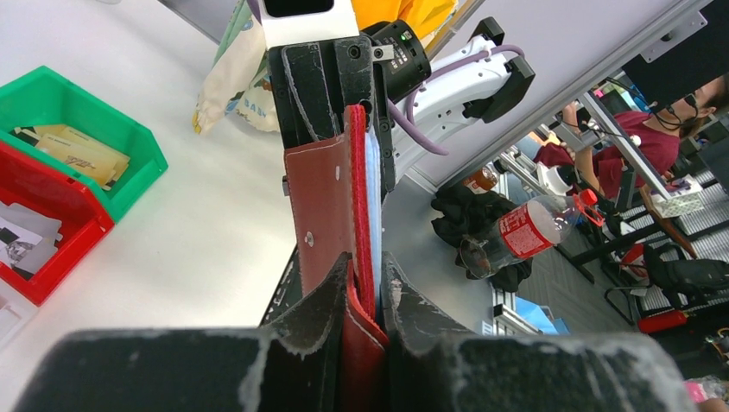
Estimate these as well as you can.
> Less than 11 cm between the lens and the red card holder at 323,202?
no
> Pixel 701,199 and the red card holder at 323,202: distance?
around 391.8 cm
> Which is the more faraway one, pixel 417,75 or pixel 701,199?
pixel 701,199
> 600 cm: is pixel 643,263 farther than that from the camera?
no
